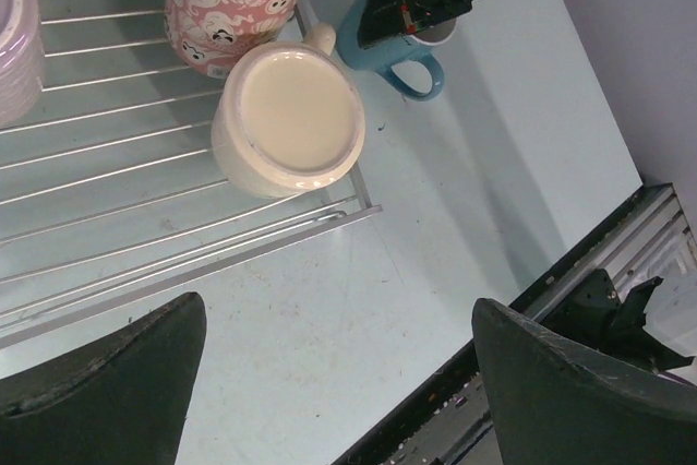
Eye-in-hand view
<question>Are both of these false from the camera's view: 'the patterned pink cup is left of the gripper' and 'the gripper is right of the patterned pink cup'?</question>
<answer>no</answer>
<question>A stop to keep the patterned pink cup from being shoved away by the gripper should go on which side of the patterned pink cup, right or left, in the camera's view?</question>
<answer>left</answer>
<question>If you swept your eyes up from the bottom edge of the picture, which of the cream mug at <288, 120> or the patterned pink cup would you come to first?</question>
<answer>the cream mug</answer>
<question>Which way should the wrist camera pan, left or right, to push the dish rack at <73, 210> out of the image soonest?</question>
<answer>right</answer>
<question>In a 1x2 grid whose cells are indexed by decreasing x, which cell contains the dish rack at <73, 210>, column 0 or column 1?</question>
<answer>column 1</answer>
